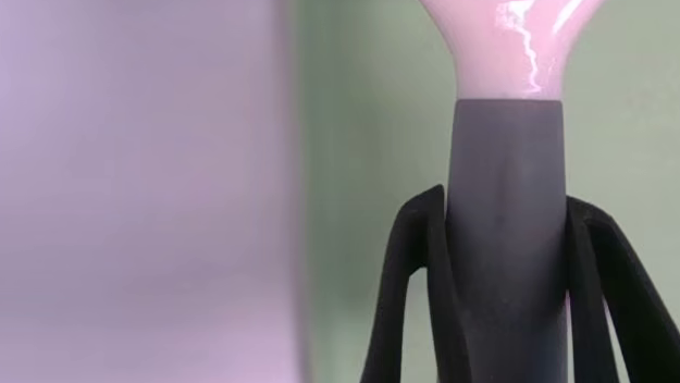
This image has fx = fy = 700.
What is the depth value of the spot at x=237, y=108 (centimeters)? about 21.5 cm
From the camera, how far is the spot at x=460, y=0 (centimeters)? about 11.7 cm
Depth estimate for the spot at x=122, y=72, please. Measure in centimeters. about 22.0 cm
Find the depth of the spot at x=267, y=224. Measure in centimeters. about 21.4 cm
What's the distance to the spot at x=427, y=134 from the camera position (centimeters)? about 20.4 cm
Estimate depth: the spot at x=244, y=286. Measure in centimeters. about 21.6 cm
